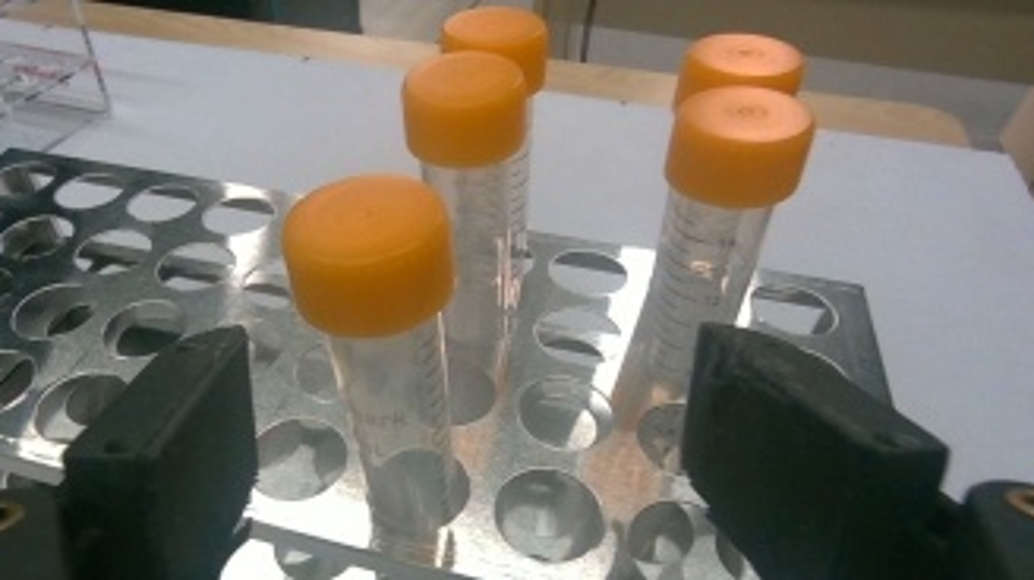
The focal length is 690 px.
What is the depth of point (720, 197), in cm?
10.7
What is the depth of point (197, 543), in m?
0.076
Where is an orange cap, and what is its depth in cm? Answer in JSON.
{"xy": [370, 260], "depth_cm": 7.9}
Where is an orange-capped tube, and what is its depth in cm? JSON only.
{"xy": [729, 58], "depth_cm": 12.1}
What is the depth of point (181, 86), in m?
0.412
